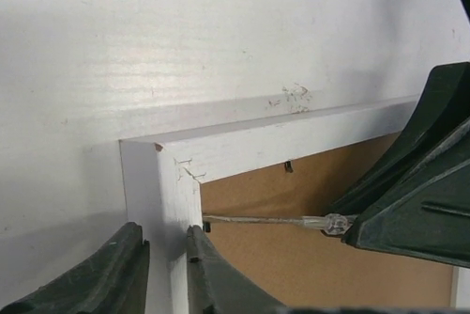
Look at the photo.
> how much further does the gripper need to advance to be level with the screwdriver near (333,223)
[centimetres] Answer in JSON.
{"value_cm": 2.6}
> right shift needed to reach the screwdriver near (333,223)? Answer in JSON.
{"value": true}
